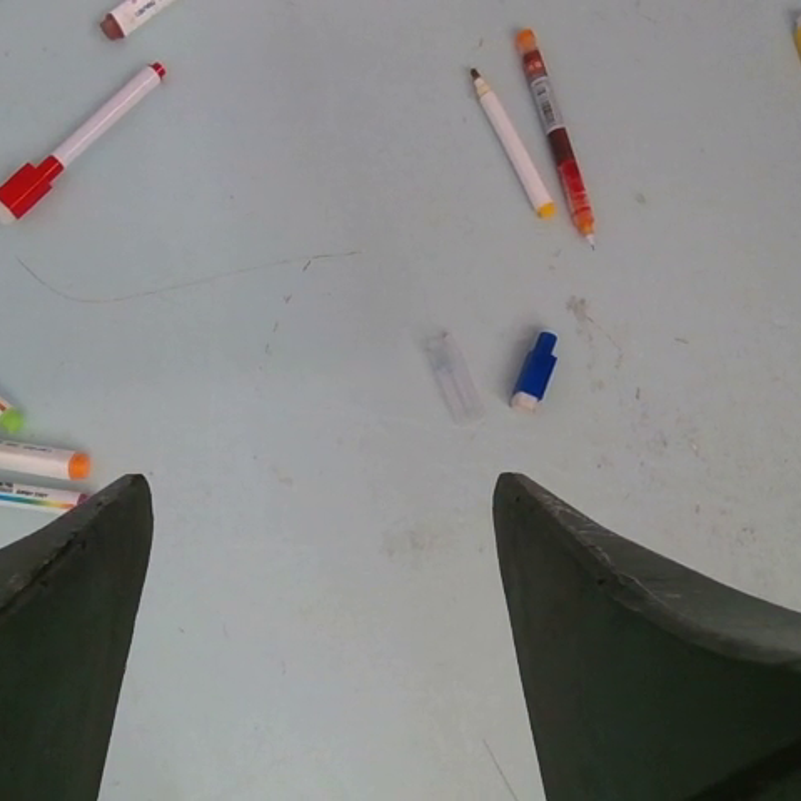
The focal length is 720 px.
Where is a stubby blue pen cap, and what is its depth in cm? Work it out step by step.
Pixel: (539, 366)
Edge pixels: (522, 410), (551, 332)
Size in the image = √((551 − 522)² + (410 − 332)²) = 83 px
Physical size ≈ 4.1 cm
Depth = focal length × physical size / size in the image = 720 × 4.1 / 83 = 35.6 cm
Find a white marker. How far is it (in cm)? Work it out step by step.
Pixel: (519, 157)
Edge pixels: (475, 68), (549, 216)
Size in the image = √((549 − 475)² + (216 − 68)²) = 165 px
Physical size ≈ 8.8 cm
Depth = focal length × physical size / size in the image = 720 × 8.8 / 165 = 38.4 cm
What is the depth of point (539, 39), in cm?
38.4
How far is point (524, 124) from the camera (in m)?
0.375
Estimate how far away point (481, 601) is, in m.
0.335
